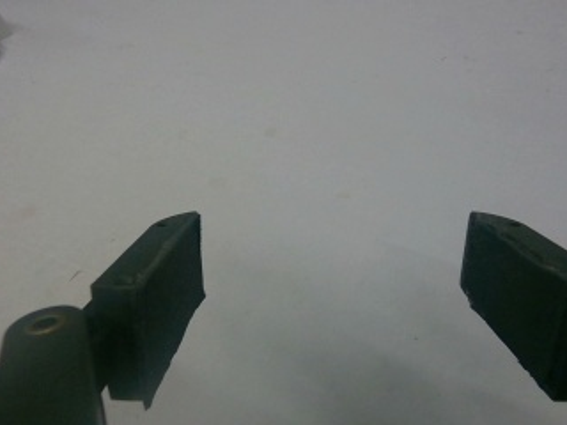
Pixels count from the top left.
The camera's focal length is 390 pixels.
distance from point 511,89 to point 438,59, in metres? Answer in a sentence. The segment joining point 511,89 and point 438,59 has a length of 0.049 m.
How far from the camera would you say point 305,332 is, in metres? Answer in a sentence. In this image, the depth of point 305,332 is roughly 0.128 m.
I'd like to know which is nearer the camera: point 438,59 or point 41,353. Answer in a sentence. Checking point 438,59 against point 41,353, the one with less depth is point 41,353.
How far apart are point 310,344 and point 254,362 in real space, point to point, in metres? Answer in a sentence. The 3D distance between point 310,344 and point 254,362 comes to 0.019 m.
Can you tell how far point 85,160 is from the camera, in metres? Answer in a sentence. The distance from the camera to point 85,160 is 0.200 m.
